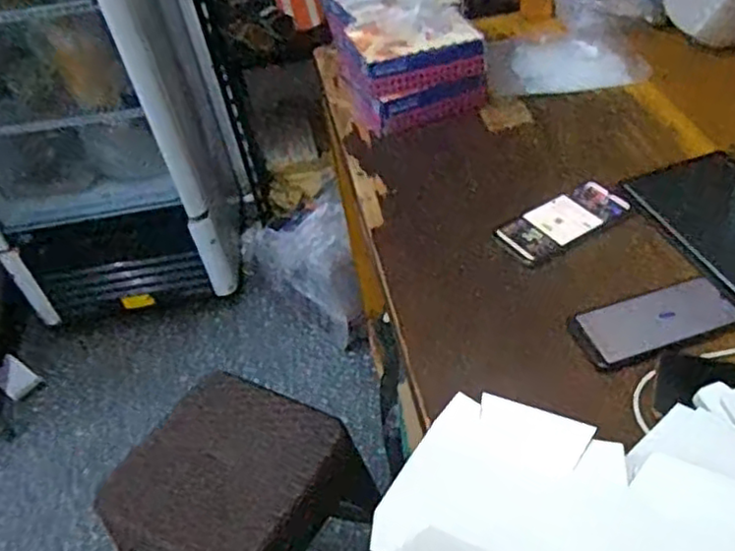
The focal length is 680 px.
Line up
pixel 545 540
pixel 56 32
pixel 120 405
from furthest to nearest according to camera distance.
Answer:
pixel 120 405
pixel 56 32
pixel 545 540

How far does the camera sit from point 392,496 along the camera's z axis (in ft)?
1.84

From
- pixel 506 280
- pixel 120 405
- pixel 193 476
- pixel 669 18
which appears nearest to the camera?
pixel 506 280

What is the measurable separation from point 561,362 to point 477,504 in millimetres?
176

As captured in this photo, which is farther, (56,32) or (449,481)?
(56,32)

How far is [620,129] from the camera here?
95.9cm

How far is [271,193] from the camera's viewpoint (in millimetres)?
1960

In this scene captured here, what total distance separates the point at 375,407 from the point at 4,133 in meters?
1.02

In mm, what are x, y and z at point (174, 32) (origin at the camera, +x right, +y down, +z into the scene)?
(-492, -625, 1918)

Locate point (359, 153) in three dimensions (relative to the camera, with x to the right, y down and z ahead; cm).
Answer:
(-0.7, -17.5, 102.3)

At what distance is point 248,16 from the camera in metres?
1.72

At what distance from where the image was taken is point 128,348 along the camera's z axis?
1838mm

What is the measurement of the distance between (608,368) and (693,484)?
5.81 inches

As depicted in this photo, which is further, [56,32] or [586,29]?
[56,32]

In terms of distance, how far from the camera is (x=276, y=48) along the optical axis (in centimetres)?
178.0

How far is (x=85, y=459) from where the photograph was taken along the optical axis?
166.7 centimetres

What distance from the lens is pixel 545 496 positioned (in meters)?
0.54

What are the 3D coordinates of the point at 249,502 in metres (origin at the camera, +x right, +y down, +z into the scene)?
(-0.163, 0.320, 0.955)

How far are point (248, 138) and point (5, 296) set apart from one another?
721mm

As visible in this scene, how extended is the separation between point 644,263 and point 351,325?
3.279 ft

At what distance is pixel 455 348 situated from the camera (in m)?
0.68

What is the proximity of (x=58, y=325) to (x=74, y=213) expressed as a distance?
29.4 cm

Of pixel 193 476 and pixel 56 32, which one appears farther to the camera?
pixel 56 32
